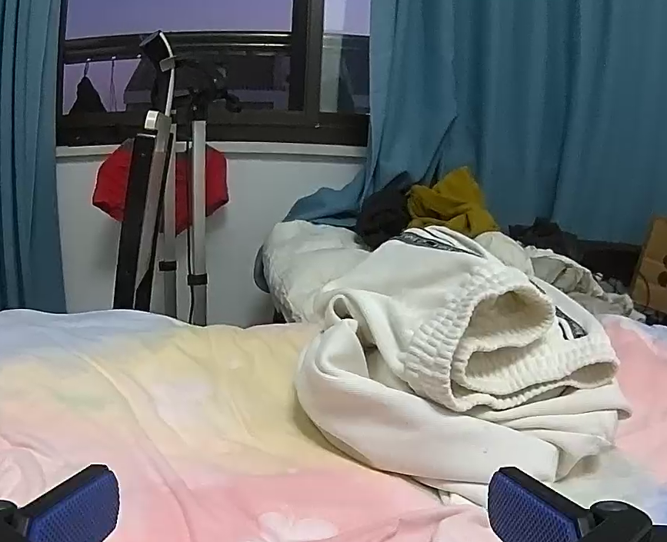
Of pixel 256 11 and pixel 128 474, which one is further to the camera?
pixel 256 11

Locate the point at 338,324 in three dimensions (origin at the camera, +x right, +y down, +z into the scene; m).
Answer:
(0.005, 0.047, 0.506)

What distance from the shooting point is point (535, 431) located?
452 mm

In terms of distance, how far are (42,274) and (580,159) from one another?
1.865 metres

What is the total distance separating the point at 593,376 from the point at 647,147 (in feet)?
5.694

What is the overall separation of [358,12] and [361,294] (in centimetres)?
174.4

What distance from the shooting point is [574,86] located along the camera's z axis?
178.9 cm

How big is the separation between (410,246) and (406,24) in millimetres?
1367

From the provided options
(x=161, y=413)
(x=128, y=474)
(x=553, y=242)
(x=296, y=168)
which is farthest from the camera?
(x=296, y=168)

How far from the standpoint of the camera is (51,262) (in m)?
1.815

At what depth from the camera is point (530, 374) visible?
47.7cm

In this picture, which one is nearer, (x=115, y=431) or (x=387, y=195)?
(x=115, y=431)

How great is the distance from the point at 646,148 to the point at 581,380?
1.742 m

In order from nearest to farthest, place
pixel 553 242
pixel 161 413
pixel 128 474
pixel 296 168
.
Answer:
pixel 128 474
pixel 161 413
pixel 553 242
pixel 296 168

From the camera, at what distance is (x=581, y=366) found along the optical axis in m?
0.472

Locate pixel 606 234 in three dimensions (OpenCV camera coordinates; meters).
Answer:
(0.974, -0.150, 1.920)

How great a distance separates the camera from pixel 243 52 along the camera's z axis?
199.3 cm

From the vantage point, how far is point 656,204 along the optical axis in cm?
191.0

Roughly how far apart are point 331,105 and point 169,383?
1.643 metres

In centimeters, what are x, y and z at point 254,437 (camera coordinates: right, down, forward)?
(-7.0, 14.6, 49.3)

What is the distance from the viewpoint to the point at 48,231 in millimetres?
1797

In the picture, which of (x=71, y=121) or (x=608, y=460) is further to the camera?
(x=71, y=121)

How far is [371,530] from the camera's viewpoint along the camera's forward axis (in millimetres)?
359
